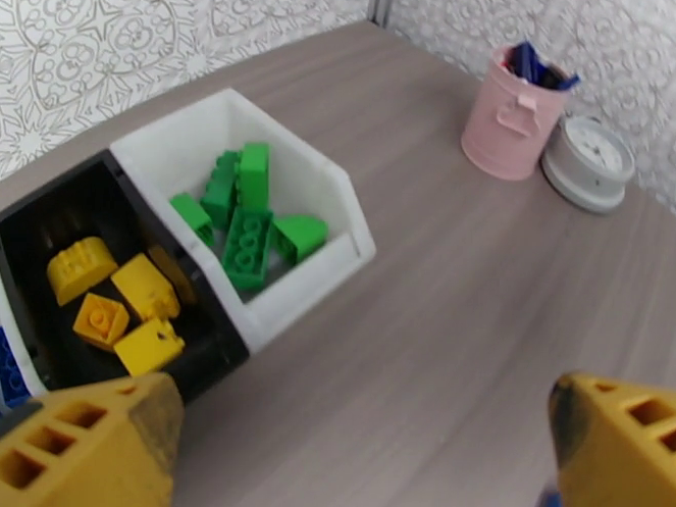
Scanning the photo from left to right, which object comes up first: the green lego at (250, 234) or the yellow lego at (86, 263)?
the yellow lego
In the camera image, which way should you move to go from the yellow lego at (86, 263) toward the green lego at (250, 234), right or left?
right
